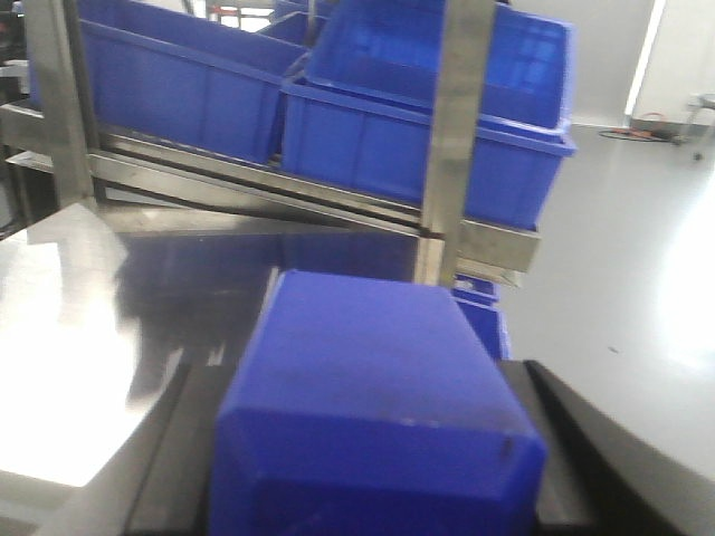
estimated 3D distance, point [37, 19] to point [470, 497] = 96 cm.
lens-to-point [274, 340] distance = 9 cm.
lens-to-point [650, 411] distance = 162 cm.
point [156, 267] or point [181, 513] nearer camera = Point [181, 513].
point [470, 497] camera depth = 7 cm.
